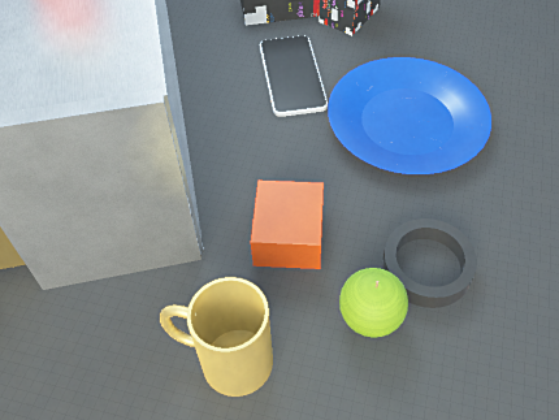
How far away does the plate at <410, 116> sit from the point where this was shot?
Answer:
Close to 33.2 in.
Between the plate at <410, 116> and the mug at <228, 327>, how far is it?
Answer:
Around 15.1 in, point to point.
Does the mug at <228, 327> lie farther from the camera than pixel <490, 50>?
Answer:
nope
I want to know how far pixel <302, 259> is from the camera.
Answer:
Roughly 27.5 in from the viewpoint.
